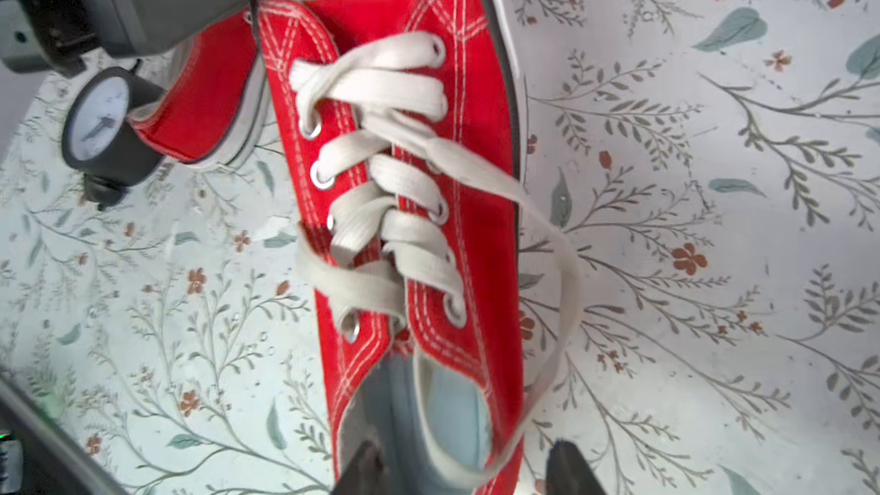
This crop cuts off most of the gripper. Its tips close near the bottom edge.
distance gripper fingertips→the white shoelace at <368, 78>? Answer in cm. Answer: 10.2
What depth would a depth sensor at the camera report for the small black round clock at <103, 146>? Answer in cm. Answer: 38.0
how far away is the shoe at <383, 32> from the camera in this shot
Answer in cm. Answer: 15.6
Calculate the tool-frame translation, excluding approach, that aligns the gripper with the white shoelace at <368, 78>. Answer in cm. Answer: 3.1 to the left, 5.2 up
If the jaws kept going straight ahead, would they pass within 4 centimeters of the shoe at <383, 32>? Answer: no
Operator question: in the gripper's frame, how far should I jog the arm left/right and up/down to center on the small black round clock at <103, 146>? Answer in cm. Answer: 28.7 to the left, 5.1 down
